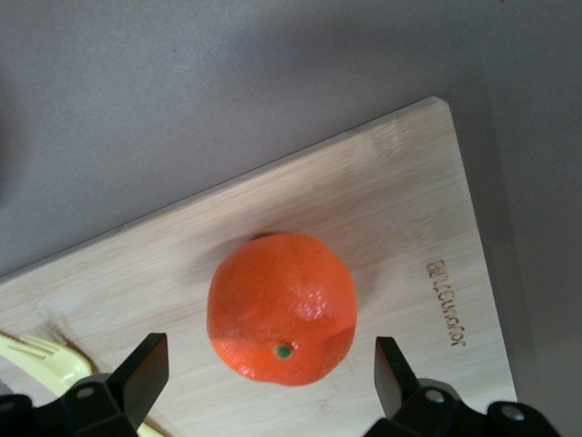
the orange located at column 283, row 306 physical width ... 7 centimeters
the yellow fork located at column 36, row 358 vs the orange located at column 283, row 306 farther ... the yellow fork
